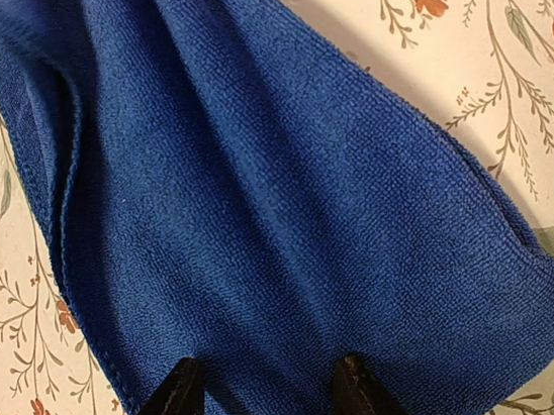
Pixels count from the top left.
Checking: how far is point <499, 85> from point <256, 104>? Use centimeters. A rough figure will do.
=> 8 cm
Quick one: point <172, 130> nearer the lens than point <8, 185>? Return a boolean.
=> true
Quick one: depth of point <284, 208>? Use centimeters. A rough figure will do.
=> 9 cm
